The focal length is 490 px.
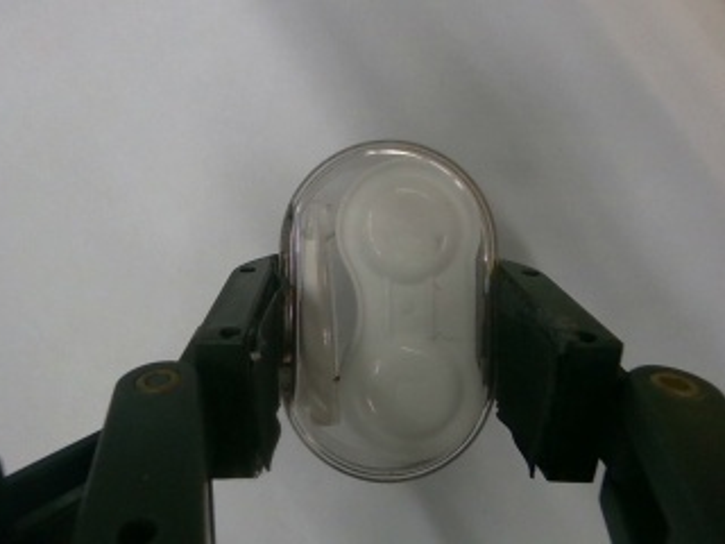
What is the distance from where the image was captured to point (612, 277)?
15.0 centimetres

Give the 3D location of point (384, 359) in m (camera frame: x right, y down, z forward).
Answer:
(0.003, 0.014, 0.077)

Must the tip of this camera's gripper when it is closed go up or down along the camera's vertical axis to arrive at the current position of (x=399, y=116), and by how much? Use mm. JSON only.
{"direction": "up", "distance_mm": 54}

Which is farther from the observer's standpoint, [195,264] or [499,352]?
[195,264]

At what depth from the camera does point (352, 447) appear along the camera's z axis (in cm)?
7.9

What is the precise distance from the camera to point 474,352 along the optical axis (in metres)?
0.081

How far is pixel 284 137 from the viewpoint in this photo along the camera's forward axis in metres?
0.149

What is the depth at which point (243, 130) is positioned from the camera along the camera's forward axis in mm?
148

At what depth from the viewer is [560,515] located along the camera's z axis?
0.146 m

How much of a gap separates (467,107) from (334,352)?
103 millimetres

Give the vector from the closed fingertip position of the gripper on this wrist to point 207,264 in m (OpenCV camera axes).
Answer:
(-0.049, -0.009, 0.033)

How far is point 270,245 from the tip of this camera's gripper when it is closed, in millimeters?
47

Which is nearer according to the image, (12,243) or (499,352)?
(499,352)

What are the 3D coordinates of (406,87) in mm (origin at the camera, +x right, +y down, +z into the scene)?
(13, -56, 151)

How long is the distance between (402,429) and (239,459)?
2.5cm

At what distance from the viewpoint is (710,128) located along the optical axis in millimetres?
154

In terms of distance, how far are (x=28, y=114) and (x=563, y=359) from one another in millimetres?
163

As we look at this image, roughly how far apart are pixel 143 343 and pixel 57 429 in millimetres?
36

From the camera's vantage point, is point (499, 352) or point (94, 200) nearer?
point (499, 352)

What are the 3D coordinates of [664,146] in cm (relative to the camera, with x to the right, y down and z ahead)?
(9.1, -3.8, 15.3)

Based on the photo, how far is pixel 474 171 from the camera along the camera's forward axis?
0.494 feet

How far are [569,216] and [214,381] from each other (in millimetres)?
123

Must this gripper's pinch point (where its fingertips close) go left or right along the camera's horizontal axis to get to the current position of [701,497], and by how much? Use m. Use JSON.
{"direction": "right", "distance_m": 0.030}

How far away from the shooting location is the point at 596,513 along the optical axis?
0.480 feet

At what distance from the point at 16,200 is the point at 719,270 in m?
0.213
